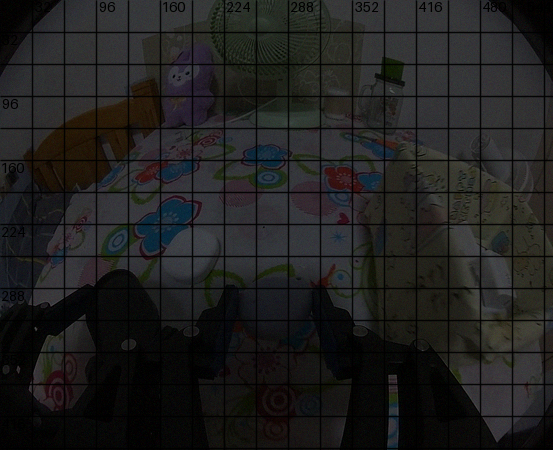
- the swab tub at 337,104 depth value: 41.8 cm
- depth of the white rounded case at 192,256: 16.5 cm
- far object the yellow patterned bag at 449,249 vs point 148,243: Point 148,243
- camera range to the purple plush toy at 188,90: 37.5 cm
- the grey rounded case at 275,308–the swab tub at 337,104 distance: 49.2 cm
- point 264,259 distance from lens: 18.5 cm
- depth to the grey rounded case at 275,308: 10.8 cm
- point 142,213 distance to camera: 23.0 cm
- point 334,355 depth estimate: 6.9 cm
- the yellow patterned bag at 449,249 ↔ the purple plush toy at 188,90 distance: 53.4 cm
